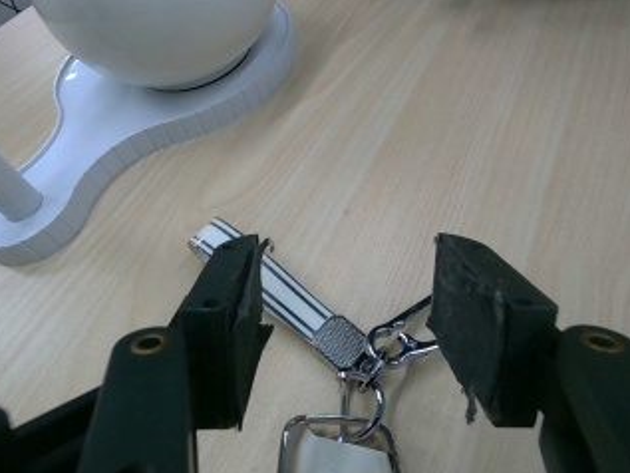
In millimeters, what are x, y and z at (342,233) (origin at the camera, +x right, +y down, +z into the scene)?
(13, -1, 198)

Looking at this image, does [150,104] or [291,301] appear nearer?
[291,301]

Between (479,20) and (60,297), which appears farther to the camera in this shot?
(479,20)

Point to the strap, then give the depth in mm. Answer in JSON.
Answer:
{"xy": [277, 289], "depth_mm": 168}

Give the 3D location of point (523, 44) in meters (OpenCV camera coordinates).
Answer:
(0.126, -0.116, 0.258)

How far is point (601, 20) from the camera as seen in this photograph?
0.26 meters

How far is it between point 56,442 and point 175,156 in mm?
207

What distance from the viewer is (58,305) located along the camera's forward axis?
0.657ft

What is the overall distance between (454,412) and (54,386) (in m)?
0.16

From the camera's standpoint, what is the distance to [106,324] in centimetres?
18.9

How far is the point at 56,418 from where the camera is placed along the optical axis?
6.3 centimetres

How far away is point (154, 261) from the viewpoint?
0.21 meters

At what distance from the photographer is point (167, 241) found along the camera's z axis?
0.21 m

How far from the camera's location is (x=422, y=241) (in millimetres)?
188

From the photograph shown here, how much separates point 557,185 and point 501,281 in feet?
0.46

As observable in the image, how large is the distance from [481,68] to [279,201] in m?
0.14

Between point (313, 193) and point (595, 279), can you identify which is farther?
point (313, 193)

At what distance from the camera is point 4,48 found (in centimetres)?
38.0
